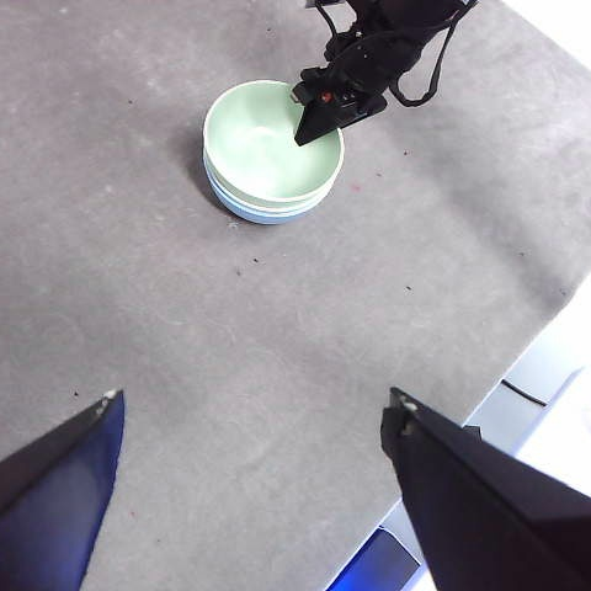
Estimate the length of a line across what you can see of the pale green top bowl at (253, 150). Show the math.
True size ~ 13.7 cm
Edge pixels: (218, 98), (319, 190)
Size in pixels = sqrt((319 - 218)**2 + (190 - 98)**2) = 137 px
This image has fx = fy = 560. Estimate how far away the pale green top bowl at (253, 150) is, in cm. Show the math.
Distance = focal length * true size / size in pixels = 560 * 13.7 / 137 = 56.0 cm
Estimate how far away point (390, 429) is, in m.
0.125
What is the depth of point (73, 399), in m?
0.484
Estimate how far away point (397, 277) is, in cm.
60.5
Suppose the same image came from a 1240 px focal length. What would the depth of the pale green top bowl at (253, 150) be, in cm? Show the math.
Distance = focal length * true size / size in pixels = 1240 * 13.7 / 137 = 124.0 cm
